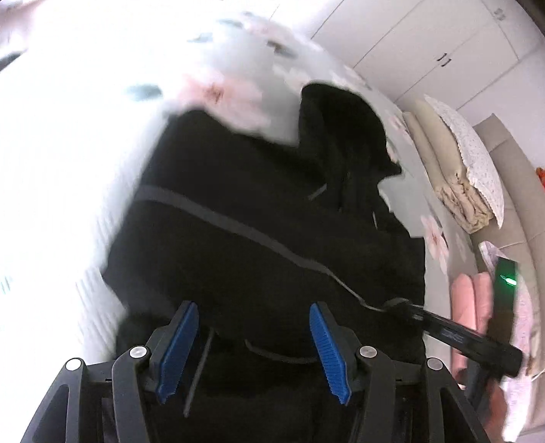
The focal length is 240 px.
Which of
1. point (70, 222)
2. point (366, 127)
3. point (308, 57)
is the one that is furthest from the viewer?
point (308, 57)

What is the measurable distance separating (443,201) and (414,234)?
0.509 meters

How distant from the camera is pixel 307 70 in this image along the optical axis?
2.072ft

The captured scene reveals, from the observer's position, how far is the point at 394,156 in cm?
65.8

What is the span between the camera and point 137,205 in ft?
0.585

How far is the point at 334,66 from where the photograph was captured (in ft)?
2.846

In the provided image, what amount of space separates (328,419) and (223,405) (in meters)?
0.124

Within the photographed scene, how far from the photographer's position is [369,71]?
1.533 meters

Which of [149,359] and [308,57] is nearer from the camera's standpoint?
[149,359]

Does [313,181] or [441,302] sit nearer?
[313,181]

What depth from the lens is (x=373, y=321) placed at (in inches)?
9.95

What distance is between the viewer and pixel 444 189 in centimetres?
77.4

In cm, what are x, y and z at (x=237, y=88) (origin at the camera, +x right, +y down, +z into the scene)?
(-6.1, -24.8, 38.8)

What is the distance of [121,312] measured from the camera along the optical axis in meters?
0.160

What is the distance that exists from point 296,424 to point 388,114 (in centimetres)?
116.3

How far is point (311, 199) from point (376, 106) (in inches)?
32.81

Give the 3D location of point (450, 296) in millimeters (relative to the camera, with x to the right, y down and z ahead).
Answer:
(540, 205, 534)

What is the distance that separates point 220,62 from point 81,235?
0.432 metres

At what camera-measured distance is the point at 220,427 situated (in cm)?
13.5

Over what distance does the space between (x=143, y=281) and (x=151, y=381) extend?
0.116m

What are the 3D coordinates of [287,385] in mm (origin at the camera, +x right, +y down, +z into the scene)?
(16, 150, 181)

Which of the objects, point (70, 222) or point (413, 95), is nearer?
point (70, 222)

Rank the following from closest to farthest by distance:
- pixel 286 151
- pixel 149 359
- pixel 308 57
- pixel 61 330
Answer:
pixel 149 359 < pixel 61 330 < pixel 286 151 < pixel 308 57
